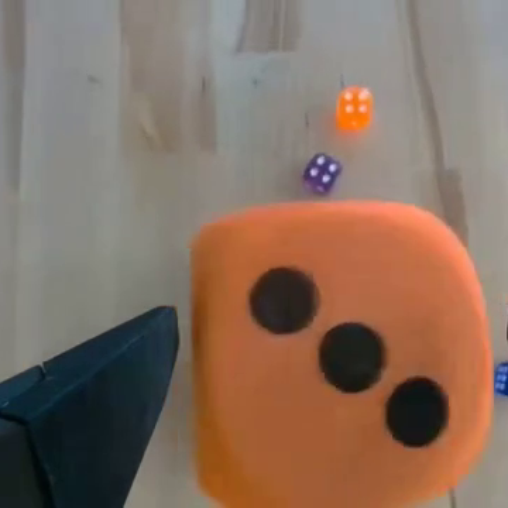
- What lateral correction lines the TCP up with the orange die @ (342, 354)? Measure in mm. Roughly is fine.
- 3 millimeters to the left
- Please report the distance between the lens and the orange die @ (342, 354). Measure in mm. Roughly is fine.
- 109 millimeters
